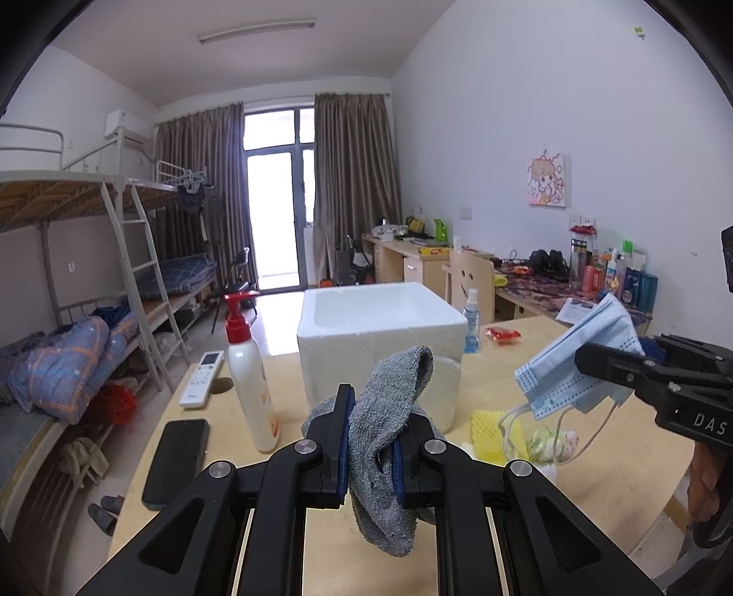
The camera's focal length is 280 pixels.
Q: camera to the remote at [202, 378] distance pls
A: 43.9 cm
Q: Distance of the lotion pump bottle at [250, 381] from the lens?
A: 28.5 cm
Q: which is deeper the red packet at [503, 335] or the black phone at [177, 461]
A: the red packet
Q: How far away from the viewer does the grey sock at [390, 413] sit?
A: 8.7 cm
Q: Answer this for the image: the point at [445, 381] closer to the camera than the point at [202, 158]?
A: yes
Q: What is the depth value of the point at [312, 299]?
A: 37.3 cm
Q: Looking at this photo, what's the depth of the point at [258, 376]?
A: 29.7 cm
